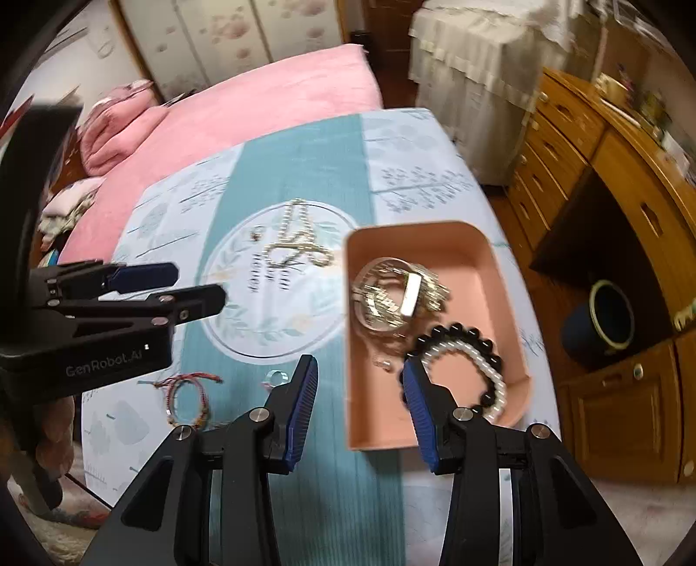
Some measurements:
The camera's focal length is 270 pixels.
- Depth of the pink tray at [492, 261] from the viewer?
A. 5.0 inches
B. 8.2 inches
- B
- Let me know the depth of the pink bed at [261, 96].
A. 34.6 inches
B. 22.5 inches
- A
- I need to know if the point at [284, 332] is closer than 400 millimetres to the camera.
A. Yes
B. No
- A
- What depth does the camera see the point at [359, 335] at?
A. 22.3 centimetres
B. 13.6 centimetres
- A
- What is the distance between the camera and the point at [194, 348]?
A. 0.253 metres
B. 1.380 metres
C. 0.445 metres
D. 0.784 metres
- A
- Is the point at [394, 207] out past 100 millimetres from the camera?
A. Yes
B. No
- A
